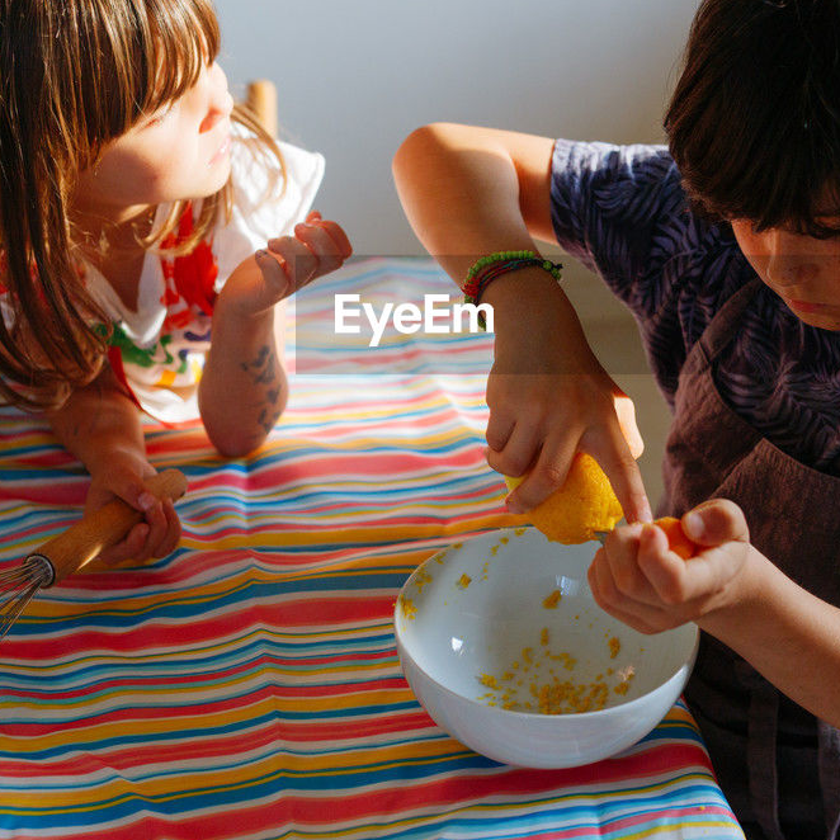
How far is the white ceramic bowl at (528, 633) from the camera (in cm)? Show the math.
Opposite edges: (396, 644), (698, 644)
Actual size ≈ 18.8 cm
Size in the image = 698 − 396 = 302 px
Focal length ≈ 1260 px
Distance from the camera = focal length × actual size ÷ size in the image = 1260 × 18.8 ÷ 302 = 78.4 cm
